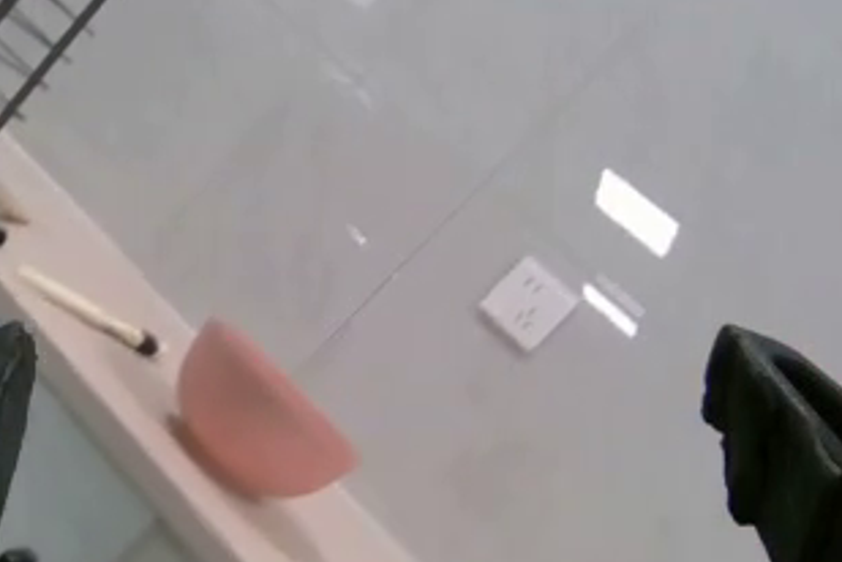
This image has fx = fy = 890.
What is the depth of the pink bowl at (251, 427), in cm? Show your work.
True size ≈ 11.8 cm
Edge pixels: (185, 361), (314, 490)
Size in pixels = √((314 − 185)² + (490 − 361)²) = 182 px
Distance = focal length × true size / size in pixels = 890 × 11.8 / 182 = 57.7 cm
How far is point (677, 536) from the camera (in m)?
0.96
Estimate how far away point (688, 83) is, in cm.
105.2
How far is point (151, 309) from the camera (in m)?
0.98
